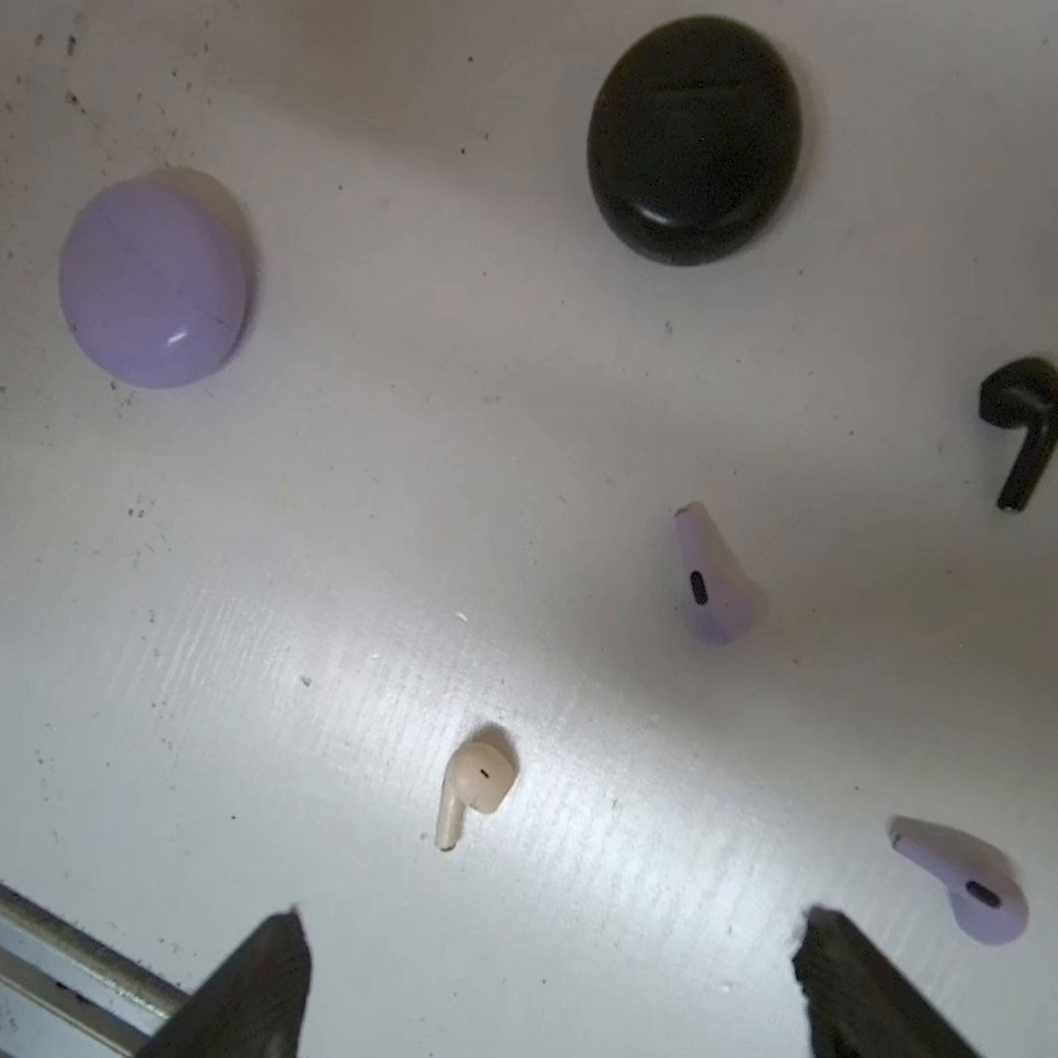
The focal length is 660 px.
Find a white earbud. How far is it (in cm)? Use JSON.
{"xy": [481, 773], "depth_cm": 17.3}
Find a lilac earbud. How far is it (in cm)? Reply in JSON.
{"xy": [959, 859], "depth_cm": 16.3}
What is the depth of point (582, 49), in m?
0.170
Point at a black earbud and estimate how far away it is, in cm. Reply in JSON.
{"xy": [1025, 396], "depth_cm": 15.1}
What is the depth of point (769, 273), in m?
0.166
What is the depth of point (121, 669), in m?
0.199
